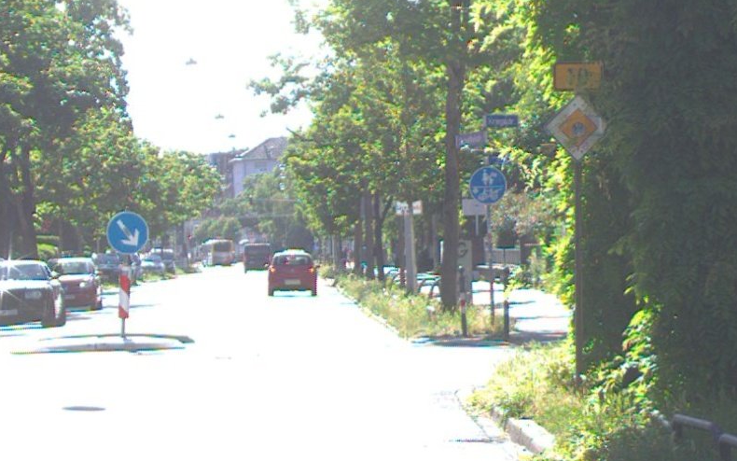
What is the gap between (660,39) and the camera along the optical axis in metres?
21.8

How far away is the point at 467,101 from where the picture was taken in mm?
65310

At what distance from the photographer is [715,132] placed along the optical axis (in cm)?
2140

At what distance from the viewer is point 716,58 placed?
21447 millimetres

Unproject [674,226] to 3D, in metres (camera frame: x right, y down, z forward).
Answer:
(2.08, -0.03, 21.75)

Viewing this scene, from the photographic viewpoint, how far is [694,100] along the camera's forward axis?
21434 mm

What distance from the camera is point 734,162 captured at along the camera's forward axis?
70.5 feet

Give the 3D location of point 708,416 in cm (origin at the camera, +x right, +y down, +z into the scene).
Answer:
(212, 115, 1985)

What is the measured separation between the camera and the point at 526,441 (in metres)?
25.8

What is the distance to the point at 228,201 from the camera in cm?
4552

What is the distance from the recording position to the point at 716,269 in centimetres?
2146
